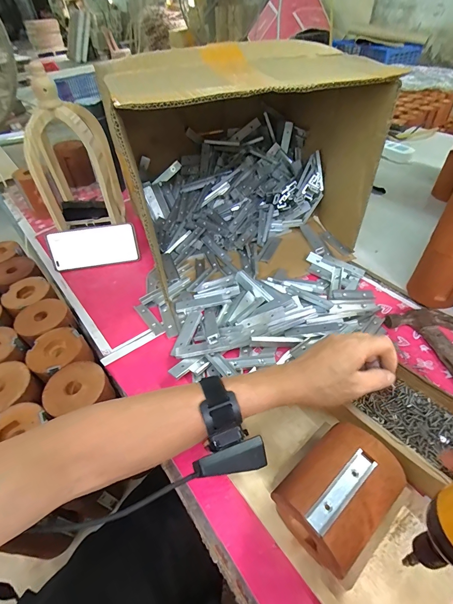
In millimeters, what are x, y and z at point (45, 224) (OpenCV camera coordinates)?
(-428, -184, 731)

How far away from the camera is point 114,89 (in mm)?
384

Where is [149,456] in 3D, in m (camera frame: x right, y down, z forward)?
(-0.068, 0.137, 0.274)

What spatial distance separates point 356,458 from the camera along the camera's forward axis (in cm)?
27.9

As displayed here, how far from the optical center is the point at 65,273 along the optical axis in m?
0.609

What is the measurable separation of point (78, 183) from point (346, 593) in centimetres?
98.7

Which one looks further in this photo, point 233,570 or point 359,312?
point 359,312

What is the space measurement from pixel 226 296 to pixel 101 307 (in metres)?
0.222

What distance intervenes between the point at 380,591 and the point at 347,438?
0.438 feet

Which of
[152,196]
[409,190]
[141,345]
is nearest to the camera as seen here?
[141,345]

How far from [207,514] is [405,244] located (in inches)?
24.55

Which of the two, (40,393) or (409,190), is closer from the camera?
(40,393)

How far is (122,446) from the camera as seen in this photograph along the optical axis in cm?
25.6

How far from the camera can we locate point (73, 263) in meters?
0.610

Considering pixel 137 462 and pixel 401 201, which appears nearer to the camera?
pixel 137 462

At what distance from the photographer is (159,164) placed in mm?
691

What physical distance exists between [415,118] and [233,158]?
1327 millimetres

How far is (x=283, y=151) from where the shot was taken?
0.689 m

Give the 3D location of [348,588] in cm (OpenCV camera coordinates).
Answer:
(10.7, 25.3, 27.3)

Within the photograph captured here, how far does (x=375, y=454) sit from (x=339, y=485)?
46mm

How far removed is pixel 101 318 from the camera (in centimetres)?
52.5

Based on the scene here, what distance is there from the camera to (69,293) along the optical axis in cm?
56.2

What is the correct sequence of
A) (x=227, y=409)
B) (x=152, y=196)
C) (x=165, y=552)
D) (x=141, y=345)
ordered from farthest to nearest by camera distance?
(x=152, y=196), (x=141, y=345), (x=165, y=552), (x=227, y=409)
